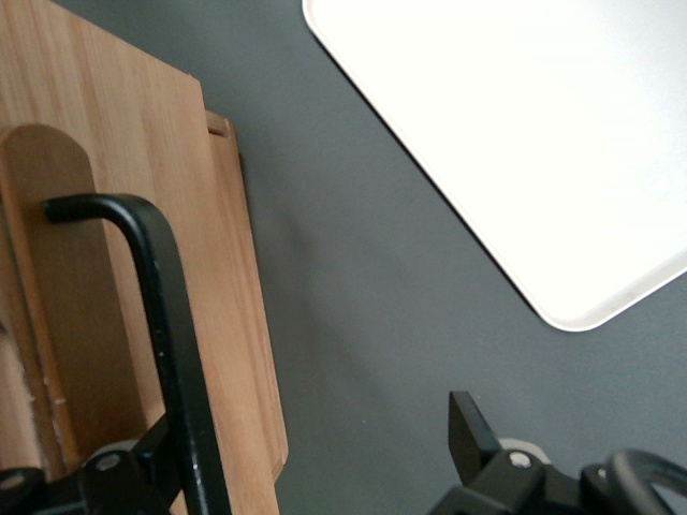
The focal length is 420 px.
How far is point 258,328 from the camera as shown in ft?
1.252

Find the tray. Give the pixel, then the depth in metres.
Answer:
(515, 141), 0.350 metres

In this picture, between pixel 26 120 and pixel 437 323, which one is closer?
pixel 26 120

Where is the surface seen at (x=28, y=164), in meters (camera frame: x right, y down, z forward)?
(-0.093, -0.027, 0.119)

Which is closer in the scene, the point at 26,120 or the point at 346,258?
the point at 26,120

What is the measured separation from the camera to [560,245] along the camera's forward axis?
35.6 centimetres

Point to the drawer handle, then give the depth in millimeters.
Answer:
[161, 322], 111 millimeters

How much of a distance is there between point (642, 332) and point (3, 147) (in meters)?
0.437

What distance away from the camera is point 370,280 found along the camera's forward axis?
395 mm

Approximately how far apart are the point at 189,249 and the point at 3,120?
0.326 ft

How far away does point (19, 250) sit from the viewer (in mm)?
112

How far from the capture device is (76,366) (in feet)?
0.406

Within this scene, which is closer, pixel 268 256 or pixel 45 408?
pixel 45 408

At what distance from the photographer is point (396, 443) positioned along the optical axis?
0.416m

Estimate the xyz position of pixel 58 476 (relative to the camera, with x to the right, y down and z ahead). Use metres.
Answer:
(-0.081, 0.061, 0.115)

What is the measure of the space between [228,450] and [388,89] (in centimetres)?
30.4

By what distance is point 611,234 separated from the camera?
0.348m

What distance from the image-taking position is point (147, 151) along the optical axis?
0.619 feet

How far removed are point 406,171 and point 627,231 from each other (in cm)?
19.3
